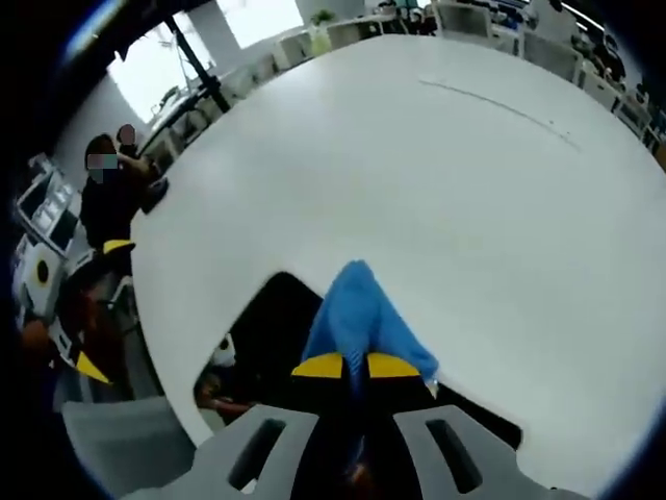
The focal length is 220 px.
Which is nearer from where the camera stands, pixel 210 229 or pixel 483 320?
pixel 483 320

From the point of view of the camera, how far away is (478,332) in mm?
119

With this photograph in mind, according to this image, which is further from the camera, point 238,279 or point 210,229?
point 210,229

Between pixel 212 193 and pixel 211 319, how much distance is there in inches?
7.12

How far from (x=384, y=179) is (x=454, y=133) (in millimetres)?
113

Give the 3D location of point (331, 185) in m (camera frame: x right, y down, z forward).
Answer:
(-0.012, -0.065, 0.203)

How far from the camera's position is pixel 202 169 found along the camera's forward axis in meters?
0.31

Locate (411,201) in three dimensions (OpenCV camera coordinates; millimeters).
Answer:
(57, -44, 174)

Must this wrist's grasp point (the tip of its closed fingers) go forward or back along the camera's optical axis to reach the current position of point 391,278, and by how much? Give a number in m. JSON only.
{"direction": "forward", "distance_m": 0.023}

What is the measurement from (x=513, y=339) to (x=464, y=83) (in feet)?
1.32

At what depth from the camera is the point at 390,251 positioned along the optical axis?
15.9cm

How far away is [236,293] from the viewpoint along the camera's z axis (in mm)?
177

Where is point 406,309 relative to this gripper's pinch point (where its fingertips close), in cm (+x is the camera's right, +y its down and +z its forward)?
(3.0, -1.8, 1.1)

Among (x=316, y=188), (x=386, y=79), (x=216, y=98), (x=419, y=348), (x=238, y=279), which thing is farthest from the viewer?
(x=216, y=98)

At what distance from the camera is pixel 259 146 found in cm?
28.0

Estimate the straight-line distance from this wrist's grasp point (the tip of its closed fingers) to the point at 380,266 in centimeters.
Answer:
5.7

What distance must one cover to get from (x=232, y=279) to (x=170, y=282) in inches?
4.68

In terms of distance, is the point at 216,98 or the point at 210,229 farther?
the point at 216,98

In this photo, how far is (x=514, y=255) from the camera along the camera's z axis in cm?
13.2

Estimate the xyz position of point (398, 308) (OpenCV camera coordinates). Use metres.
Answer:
(0.036, 0.037, 0.140)

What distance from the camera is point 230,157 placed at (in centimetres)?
29.4

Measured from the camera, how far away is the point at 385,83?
0.29m

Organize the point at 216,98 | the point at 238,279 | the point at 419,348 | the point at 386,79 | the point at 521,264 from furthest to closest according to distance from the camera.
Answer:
1. the point at 216,98
2. the point at 386,79
3. the point at 238,279
4. the point at 521,264
5. the point at 419,348

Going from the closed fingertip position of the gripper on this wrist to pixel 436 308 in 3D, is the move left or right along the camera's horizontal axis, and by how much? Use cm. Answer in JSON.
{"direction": "right", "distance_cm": 5.0}

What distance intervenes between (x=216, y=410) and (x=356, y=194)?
232mm

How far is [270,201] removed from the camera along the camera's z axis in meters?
0.22

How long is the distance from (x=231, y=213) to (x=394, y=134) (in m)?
0.21
